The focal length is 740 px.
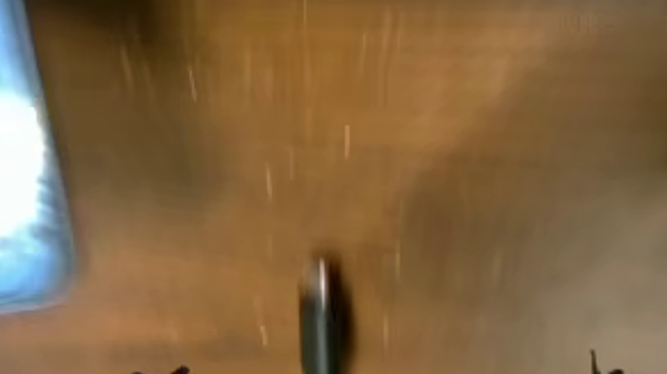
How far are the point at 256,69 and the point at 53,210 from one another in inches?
2.01

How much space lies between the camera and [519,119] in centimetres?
13.3

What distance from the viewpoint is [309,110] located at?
6.22 inches

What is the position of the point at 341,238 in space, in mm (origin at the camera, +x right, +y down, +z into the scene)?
(2, 11, 165)

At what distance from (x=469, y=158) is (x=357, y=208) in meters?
0.030

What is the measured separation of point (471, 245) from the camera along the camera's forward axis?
0.486ft

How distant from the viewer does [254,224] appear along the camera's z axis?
17.9cm

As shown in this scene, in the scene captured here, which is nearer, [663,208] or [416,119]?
[663,208]

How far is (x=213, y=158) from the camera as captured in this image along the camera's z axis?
0.178 m

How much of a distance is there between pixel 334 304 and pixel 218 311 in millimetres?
38

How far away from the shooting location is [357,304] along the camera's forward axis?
0.557 feet

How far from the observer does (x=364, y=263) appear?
0.539 feet

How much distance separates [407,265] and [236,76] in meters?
0.056

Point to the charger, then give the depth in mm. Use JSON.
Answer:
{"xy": [325, 315], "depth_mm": 175}

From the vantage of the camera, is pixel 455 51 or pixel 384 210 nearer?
pixel 455 51

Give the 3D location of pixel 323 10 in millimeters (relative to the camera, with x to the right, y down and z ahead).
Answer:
(-2, -35, 147)

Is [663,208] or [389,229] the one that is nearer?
[663,208]

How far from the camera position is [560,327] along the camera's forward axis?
0.144m
